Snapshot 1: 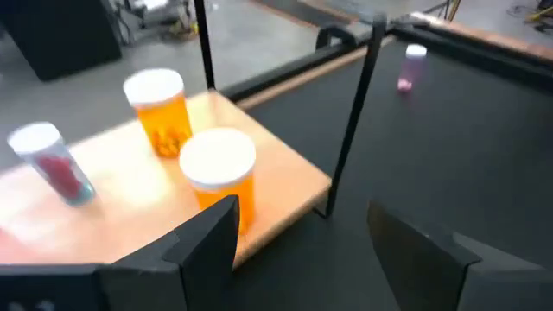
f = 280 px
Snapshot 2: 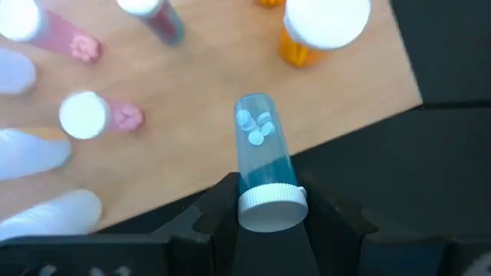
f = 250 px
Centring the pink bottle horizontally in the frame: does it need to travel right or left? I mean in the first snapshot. left
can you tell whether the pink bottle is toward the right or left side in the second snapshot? left
